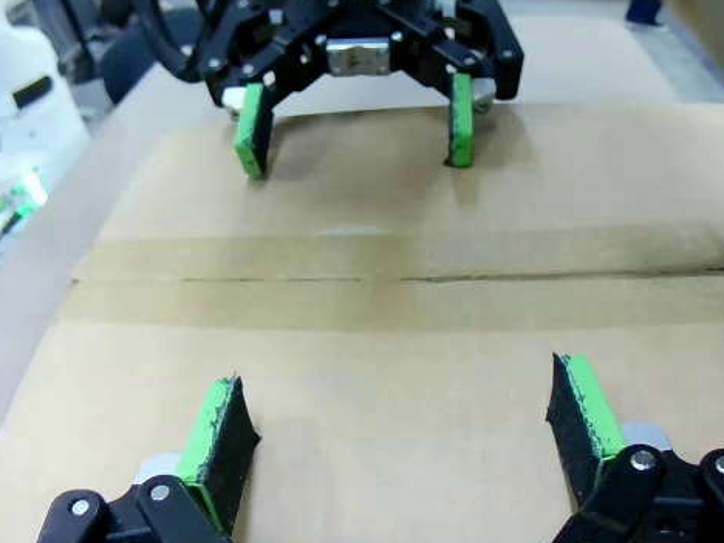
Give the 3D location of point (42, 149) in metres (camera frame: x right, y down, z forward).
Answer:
(-0.396, -0.147, 0.609)

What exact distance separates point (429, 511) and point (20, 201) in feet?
2.25

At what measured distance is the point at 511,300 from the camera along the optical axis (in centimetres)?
17.9

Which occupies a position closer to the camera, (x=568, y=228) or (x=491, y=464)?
(x=491, y=464)

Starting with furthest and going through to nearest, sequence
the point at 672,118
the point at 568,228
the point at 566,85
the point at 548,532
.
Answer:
1. the point at 566,85
2. the point at 672,118
3. the point at 568,228
4. the point at 548,532

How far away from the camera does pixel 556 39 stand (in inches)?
23.17

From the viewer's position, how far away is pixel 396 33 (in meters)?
0.25

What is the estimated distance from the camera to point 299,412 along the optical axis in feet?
0.51

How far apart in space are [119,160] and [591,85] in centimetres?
46.0

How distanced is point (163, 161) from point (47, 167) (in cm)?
46.7

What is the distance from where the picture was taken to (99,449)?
15.1cm

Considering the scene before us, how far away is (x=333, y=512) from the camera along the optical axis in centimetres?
13.1

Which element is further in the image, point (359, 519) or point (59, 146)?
point (59, 146)

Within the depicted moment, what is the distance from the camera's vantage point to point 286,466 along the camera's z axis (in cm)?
14.2

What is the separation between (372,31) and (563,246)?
0.14 m

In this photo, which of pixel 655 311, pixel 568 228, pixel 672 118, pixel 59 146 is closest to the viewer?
pixel 655 311

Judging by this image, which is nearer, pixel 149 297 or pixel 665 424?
pixel 665 424

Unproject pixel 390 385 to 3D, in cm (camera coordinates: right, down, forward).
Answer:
(0.8, 3.3, 15.8)

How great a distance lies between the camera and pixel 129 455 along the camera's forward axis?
0.15m

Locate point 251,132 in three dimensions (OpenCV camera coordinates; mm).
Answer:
(-47, -59, 232)

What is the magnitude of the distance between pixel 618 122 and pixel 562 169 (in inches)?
2.04

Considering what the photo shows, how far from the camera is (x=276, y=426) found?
15.2 cm

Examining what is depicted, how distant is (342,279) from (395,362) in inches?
1.68
